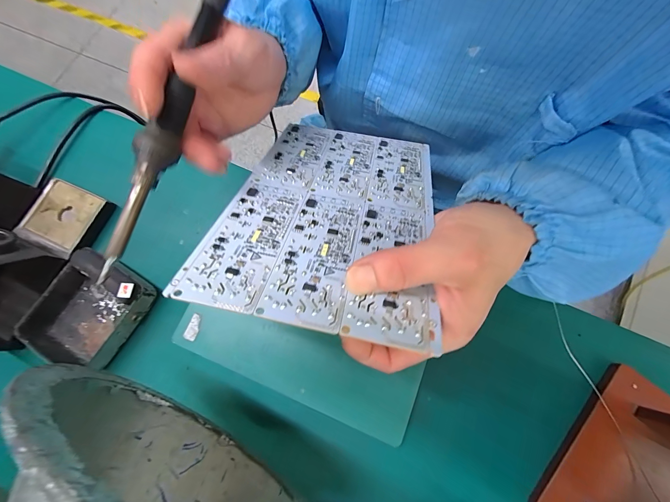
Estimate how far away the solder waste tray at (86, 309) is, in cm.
26.5
